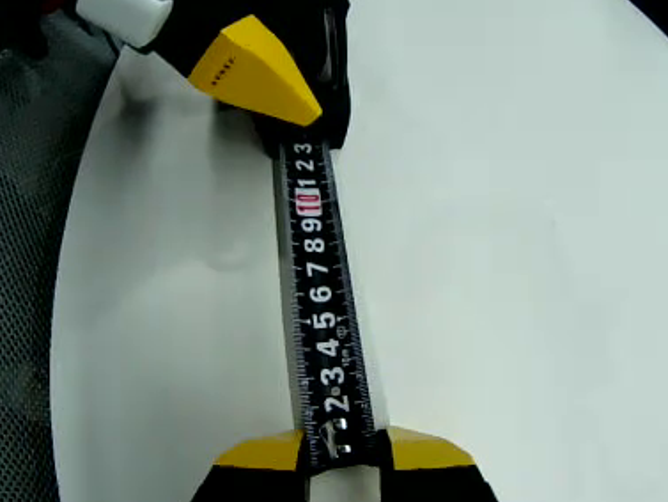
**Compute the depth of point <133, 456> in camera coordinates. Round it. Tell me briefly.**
It's roughly 12 centimetres from the lens.

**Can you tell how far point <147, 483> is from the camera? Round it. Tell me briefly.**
It's 12 centimetres away.

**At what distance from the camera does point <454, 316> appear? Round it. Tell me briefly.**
Somewhere near 14 centimetres.

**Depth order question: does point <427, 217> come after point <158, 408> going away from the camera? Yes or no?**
yes

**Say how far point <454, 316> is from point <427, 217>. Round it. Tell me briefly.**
My estimate is 4 centimetres.

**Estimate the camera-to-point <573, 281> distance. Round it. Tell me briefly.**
Roughly 14 centimetres from the viewpoint.

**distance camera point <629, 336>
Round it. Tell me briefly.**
Estimated at 13 centimetres.

